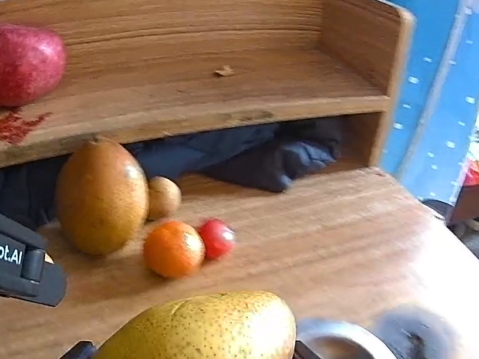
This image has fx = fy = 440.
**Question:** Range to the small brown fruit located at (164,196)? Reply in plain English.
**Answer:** Judging by eye, the small brown fruit located at (164,196) is 11.1 inches from the camera.

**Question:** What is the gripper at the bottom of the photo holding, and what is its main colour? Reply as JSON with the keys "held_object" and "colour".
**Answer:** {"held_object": "speckled fruit", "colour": "yellow"}

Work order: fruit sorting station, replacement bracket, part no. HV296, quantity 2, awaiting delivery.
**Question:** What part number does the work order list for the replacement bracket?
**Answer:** HV296

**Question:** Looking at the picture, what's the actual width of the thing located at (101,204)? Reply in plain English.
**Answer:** The breadth of the thing located at (101,204) is about 2.3 inches.

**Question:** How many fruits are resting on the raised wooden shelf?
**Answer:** One fruit is resting on the raised shelf.

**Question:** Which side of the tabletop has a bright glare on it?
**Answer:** The right side

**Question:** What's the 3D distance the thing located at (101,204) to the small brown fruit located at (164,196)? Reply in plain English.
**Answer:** Measured in 3D, the distance from the thing located at (101,204) to the small brown fruit located at (164,196) is 2.2 inches.

